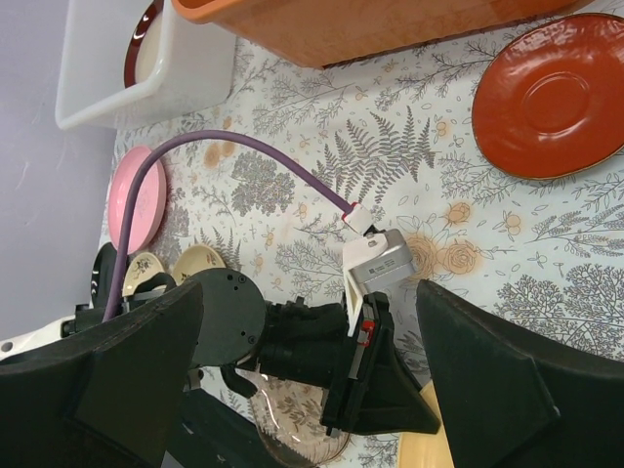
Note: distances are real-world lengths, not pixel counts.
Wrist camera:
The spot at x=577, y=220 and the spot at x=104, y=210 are 0.884 m apart.
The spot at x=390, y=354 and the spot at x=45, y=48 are 0.857 m apart.
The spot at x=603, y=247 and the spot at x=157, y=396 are 0.296 m apart.
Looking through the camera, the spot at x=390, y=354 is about 0.282 m away.
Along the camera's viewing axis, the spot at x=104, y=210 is 0.860 m out.
